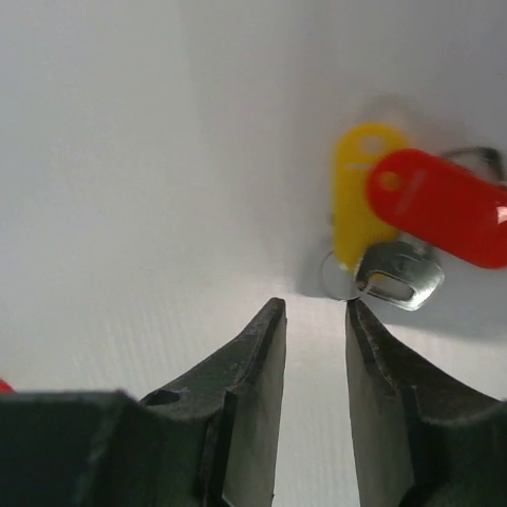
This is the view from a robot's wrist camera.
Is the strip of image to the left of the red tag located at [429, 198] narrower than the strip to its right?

No

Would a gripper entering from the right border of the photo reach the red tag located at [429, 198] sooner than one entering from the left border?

Yes

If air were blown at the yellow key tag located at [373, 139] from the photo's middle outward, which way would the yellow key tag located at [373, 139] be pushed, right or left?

Right

